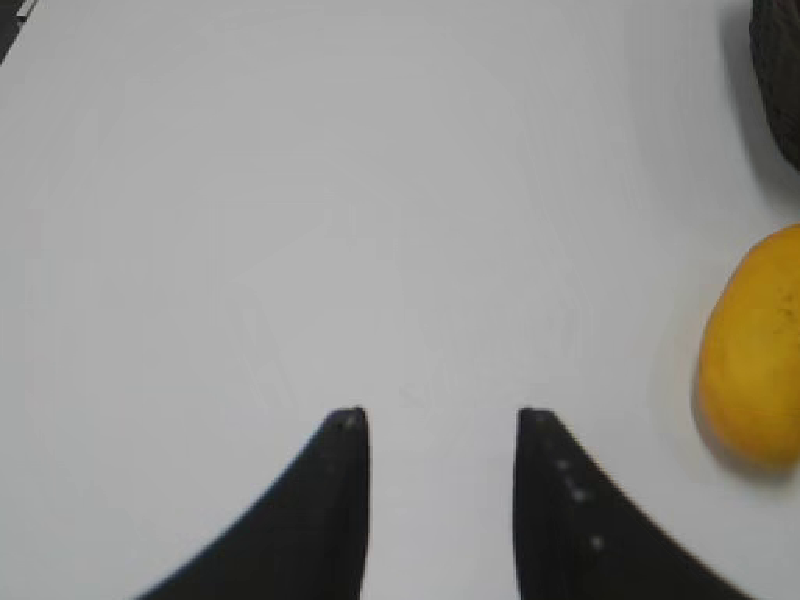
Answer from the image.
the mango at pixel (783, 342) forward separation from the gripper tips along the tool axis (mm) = 192
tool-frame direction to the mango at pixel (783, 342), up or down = down
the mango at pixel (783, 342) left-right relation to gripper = right
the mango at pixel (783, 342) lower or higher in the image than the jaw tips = higher
